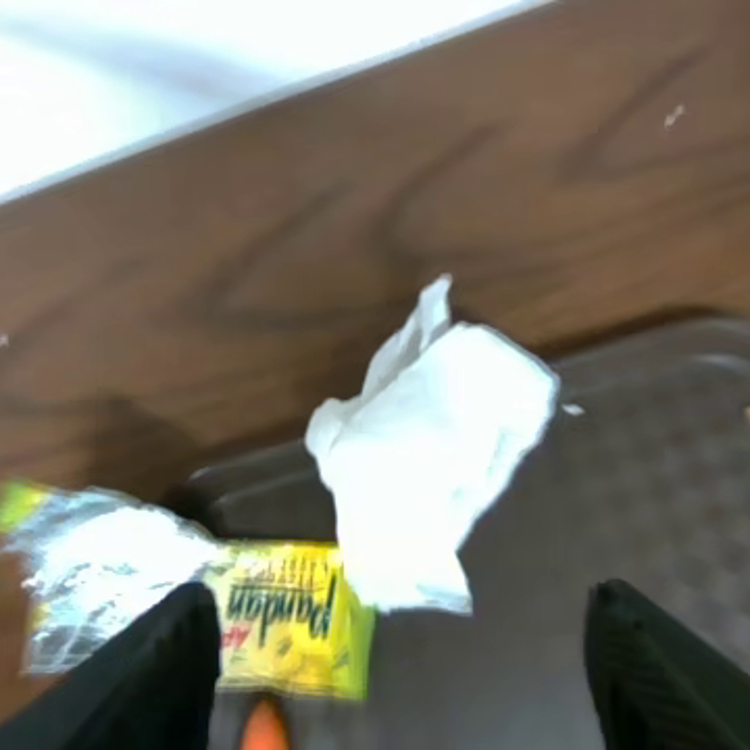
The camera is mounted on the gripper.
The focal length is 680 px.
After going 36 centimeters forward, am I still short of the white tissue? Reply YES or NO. NO
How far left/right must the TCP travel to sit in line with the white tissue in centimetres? right 0.7 centimeters
